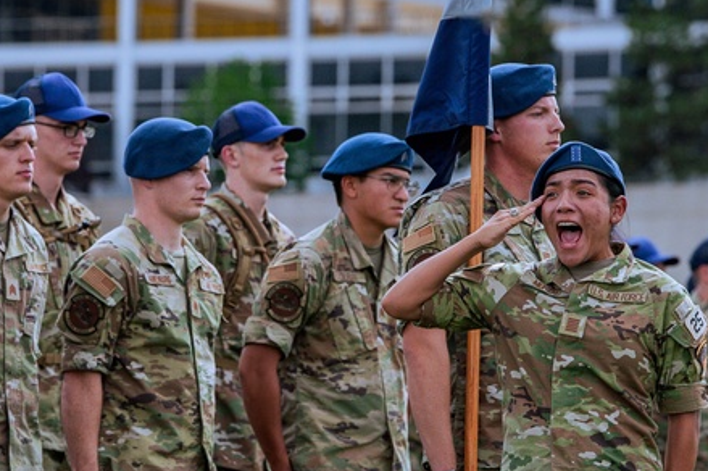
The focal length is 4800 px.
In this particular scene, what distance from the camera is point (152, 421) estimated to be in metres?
19.3

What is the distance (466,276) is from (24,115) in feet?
12.1

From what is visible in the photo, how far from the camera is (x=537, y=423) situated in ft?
51.6

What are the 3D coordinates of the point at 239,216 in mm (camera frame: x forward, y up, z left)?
(22471, 87, 536)

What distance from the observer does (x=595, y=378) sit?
1550 centimetres

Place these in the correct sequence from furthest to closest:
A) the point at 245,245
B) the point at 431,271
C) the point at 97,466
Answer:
the point at 245,245, the point at 97,466, the point at 431,271

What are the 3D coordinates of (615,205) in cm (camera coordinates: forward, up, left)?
(1567, 10, -85)

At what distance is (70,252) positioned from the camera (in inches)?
893

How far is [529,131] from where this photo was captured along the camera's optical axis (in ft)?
59.2

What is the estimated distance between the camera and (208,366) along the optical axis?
19812 mm

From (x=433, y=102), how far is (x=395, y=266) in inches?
103

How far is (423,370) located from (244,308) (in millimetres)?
5432

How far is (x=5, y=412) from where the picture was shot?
61.4 feet

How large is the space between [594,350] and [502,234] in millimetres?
477

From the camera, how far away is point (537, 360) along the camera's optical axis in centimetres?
1575

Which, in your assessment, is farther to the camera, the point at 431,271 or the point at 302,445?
the point at 302,445

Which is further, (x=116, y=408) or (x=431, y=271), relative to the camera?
(x=116, y=408)

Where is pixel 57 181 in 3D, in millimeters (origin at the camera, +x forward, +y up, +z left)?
(22453, 253, 1388)

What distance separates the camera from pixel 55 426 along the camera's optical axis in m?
21.8

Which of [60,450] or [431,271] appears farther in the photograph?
[60,450]

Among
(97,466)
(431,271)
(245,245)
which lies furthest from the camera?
(245,245)

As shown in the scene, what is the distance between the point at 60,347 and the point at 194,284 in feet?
7.91

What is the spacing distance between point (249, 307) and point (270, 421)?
2903 mm
